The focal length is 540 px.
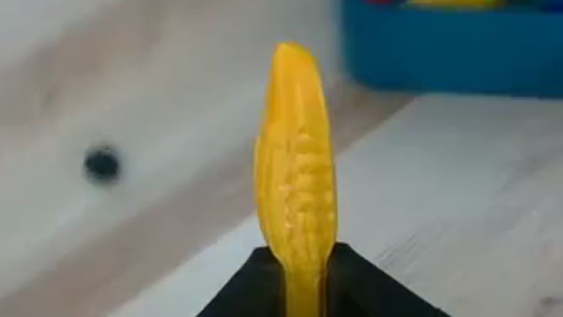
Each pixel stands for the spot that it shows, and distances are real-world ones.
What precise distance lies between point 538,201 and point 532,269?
0.097 feet

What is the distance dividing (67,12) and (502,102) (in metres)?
0.21

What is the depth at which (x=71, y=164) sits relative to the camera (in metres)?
0.23

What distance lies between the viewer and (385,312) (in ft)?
0.25

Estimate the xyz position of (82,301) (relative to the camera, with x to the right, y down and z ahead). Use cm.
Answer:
(-8.1, 5.8, 21.3)

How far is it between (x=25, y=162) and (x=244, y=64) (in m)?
0.11

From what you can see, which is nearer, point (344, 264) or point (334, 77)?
point (344, 264)

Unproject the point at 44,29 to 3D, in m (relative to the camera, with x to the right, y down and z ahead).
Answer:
(-0.117, -0.064, 0.260)

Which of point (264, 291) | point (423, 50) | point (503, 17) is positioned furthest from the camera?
point (423, 50)

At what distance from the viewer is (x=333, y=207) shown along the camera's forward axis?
4.10 inches

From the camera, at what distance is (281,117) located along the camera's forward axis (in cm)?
10.6

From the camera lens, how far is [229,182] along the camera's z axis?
0.23m

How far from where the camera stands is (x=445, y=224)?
22.7 cm

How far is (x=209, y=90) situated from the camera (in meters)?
0.25

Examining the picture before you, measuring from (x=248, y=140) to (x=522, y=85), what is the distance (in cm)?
11.7

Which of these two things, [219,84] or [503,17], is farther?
[219,84]

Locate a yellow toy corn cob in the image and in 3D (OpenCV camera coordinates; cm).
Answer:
(296, 192), at (0.3, 0.6, 10.2)

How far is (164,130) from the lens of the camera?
0.24 m
